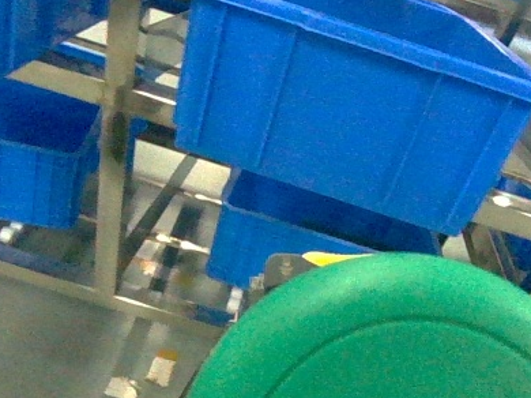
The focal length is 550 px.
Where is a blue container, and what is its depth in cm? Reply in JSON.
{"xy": [328, 83], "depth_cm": 51.5}
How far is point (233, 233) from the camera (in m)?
1.004
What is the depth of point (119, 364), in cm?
116.7
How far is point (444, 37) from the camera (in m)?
0.882
